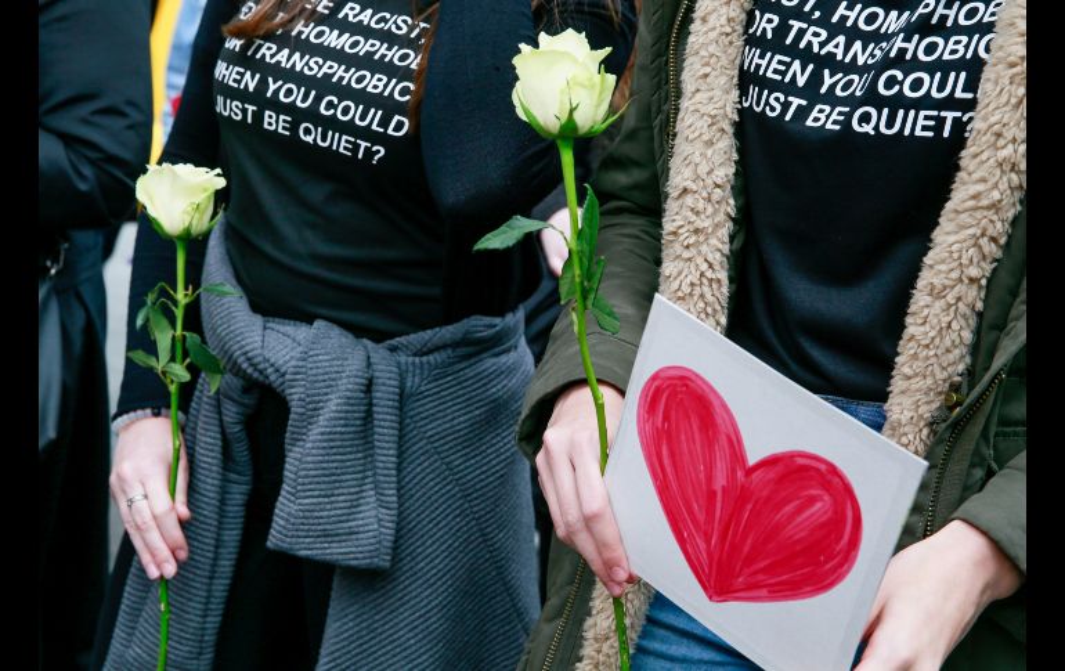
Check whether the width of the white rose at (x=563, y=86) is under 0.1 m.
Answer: yes
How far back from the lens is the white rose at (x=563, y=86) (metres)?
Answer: approx. 1.22 m
